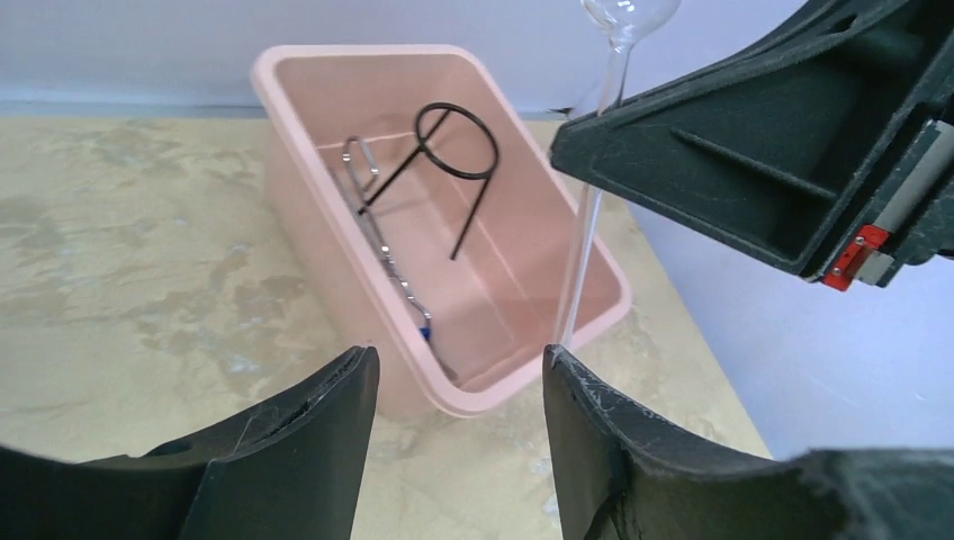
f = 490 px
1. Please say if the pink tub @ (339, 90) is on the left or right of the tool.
left
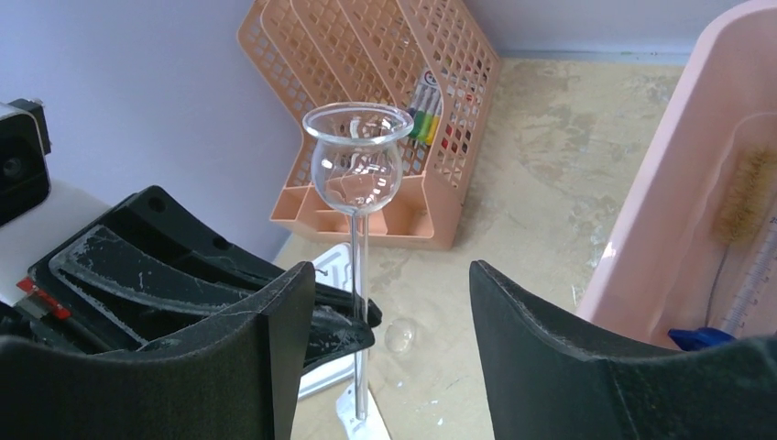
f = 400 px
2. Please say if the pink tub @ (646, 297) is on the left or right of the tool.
right
